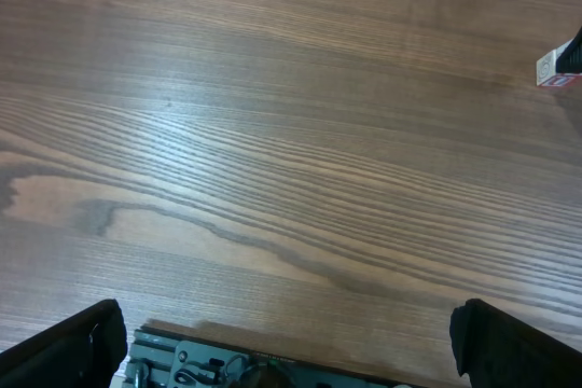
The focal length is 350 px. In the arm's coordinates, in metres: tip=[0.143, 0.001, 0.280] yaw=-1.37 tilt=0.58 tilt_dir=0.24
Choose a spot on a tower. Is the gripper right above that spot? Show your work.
Tower: pixel (554, 73)
Where the gripper would land: (299, 258)
Error right in the image ≈ 0.273 m
Error up in the image ≈ 0.199 m
Image right, in the arm's axes = (cos(yaw), sin(yaw)) = (cos(-1.37), sin(-1.37)) = (0.199, -0.980)
Image up, in the arm's axes = (-sin(yaw), cos(yaw)) = (0.980, 0.199)
Move = error right × image right + error up × image up = 0.273 × (0.199, -0.980) + 0.199 × (0.980, 0.199) = (0.249, -0.228) m
Goal = tip + move = (0.143, 0.001) + (0.249, -0.228) = (0.392, -0.227) m
Distance to move = √(0.249² + (-0.228)²) = 0.338 m
Lined up (within 0.02 m)? 0.338 ≥ 0.02, so no
